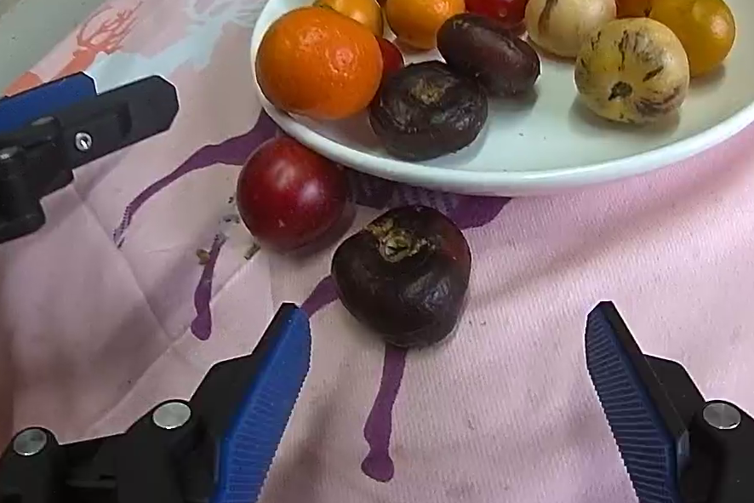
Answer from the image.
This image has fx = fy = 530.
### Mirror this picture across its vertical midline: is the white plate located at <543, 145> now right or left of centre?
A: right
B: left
B

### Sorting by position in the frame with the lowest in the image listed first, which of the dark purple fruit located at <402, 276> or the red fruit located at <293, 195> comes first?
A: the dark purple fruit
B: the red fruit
A

